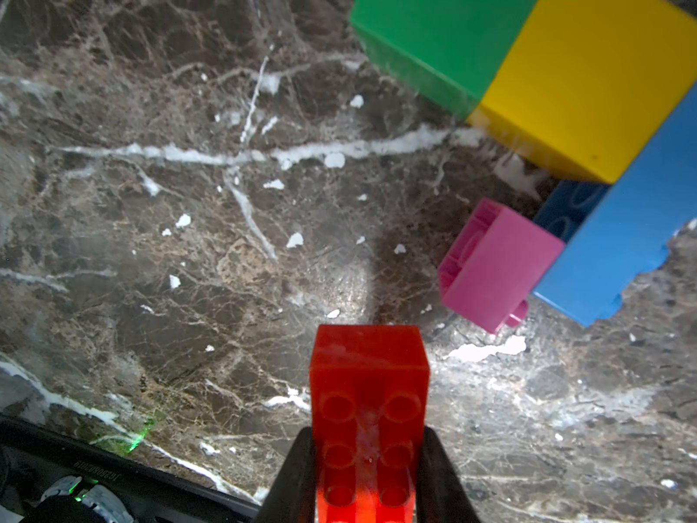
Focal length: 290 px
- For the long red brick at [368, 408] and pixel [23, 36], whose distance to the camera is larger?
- pixel [23, 36]
